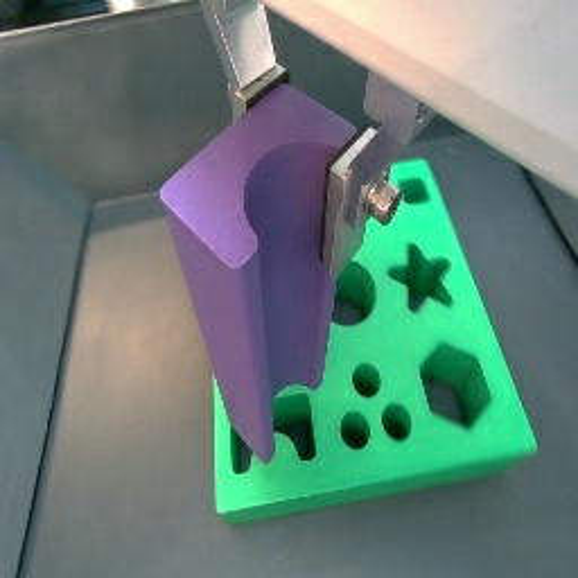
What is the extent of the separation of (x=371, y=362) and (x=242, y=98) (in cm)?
20.1

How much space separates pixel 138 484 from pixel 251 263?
26.3 cm

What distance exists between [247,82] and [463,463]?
0.776ft

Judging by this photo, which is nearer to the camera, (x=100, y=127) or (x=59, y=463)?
(x=59, y=463)

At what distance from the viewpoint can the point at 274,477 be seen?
0.250m

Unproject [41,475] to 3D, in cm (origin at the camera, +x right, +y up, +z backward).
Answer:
(-21.3, -12.4, -30.9)

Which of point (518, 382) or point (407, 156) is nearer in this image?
point (518, 382)

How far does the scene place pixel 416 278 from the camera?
1.121 feet

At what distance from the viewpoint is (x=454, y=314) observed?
0.294m

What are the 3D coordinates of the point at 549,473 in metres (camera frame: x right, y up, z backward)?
(0.218, -0.113, -0.284)

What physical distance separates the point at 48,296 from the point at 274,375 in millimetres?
284

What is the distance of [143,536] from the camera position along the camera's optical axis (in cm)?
28.4

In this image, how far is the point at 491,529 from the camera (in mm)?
271

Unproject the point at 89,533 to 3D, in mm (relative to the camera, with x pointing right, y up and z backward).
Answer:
(-159, -151, -287)

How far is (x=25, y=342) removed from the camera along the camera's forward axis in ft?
1.100

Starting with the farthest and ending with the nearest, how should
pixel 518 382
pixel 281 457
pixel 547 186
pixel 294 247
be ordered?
pixel 547 186
pixel 518 382
pixel 281 457
pixel 294 247

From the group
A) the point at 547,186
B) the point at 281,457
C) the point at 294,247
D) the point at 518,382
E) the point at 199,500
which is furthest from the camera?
the point at 547,186

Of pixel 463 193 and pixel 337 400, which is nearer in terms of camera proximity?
pixel 337 400

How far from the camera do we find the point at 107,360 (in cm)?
35.3

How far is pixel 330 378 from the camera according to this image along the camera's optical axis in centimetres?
27.8

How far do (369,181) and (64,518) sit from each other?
0.327 metres

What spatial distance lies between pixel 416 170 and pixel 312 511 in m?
0.269

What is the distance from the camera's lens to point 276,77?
0.131 m
